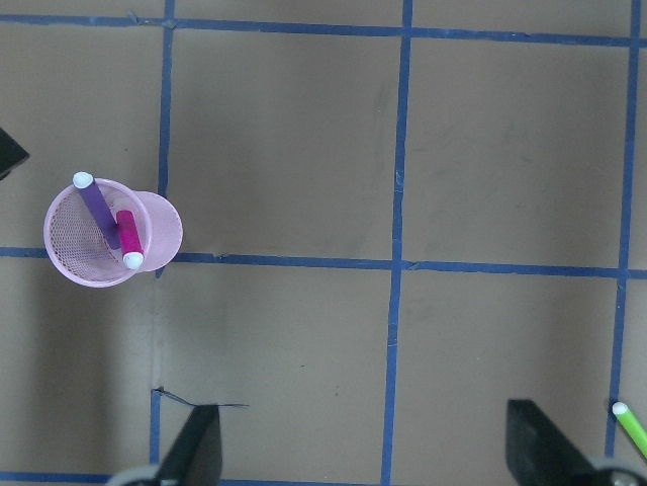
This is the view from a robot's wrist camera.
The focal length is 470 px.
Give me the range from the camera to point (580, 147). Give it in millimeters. Looks like 488 millimeters.
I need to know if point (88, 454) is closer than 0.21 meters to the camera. Nope
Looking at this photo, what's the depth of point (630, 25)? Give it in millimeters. Its depth is about 483 millimeters.
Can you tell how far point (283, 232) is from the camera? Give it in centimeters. I'd say 49.0 centimeters.
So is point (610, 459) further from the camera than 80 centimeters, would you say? Nope
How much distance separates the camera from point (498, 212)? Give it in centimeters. Maybe 49.0 centimeters.
